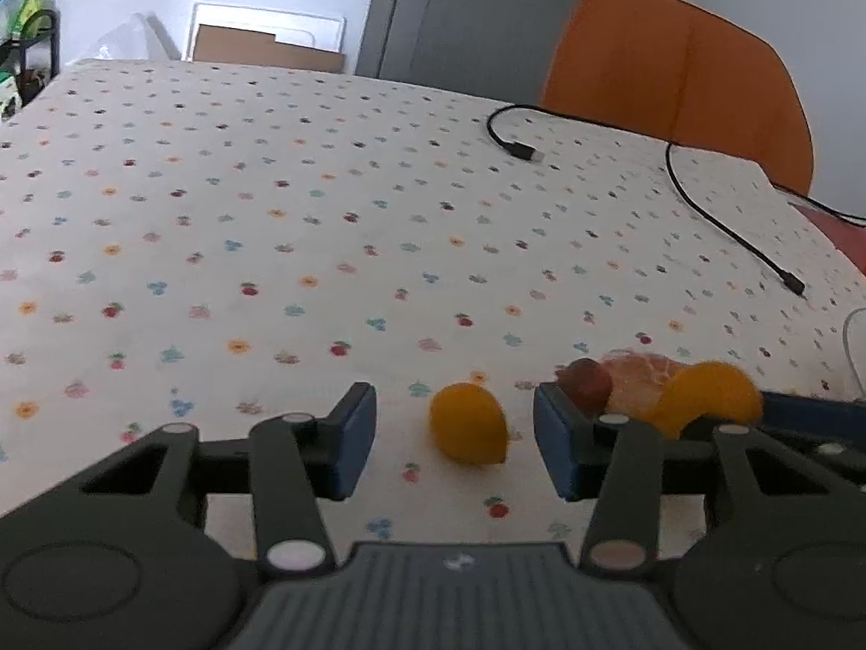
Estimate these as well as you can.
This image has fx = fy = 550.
If someone behind the camera can't find the orange at x=719, y=389, should I say check to the left or right of the small fruit at x=469, y=429?
right
Which side of the orange at x=719, y=389, left or right from the camera's view, can a gripper come in from sideways with no risk of bumping the small fruit at x=469, y=429?
right
